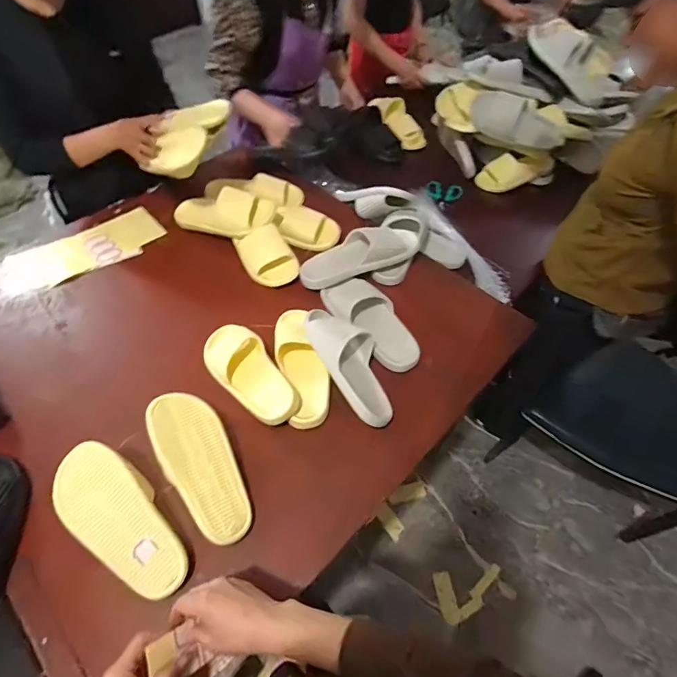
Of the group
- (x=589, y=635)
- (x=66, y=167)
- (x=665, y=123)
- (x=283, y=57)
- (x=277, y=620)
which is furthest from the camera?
(x=589, y=635)

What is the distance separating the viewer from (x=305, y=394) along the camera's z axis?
0.749 metres

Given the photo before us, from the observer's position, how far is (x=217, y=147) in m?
1.438

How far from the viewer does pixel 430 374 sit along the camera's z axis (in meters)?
0.773

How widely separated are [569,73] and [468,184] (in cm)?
43.9

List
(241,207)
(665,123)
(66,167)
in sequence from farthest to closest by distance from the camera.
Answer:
1. (66,167)
2. (241,207)
3. (665,123)

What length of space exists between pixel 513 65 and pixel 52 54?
125.6cm

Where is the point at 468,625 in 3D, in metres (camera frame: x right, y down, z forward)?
(0.443, 0.972, 1.381)

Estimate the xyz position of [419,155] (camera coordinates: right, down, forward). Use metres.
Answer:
(0.295, -0.663, 1.467)

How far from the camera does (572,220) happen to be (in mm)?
995

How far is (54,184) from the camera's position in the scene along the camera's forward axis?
1103 millimetres

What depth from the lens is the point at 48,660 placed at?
559 millimetres

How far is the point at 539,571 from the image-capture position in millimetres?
1437

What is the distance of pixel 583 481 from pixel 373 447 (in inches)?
48.70

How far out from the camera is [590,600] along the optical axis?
4.565 feet

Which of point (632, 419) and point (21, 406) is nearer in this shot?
point (21, 406)

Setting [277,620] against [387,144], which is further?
[387,144]

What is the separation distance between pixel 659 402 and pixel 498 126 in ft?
3.782

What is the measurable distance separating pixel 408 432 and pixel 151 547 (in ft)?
1.458

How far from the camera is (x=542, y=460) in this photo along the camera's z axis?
167.7cm

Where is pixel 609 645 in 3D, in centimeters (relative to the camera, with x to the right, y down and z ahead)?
(88.7, 100.6, 133.0)

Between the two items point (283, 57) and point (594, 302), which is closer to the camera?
point (594, 302)

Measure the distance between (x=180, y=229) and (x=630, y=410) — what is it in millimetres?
1742
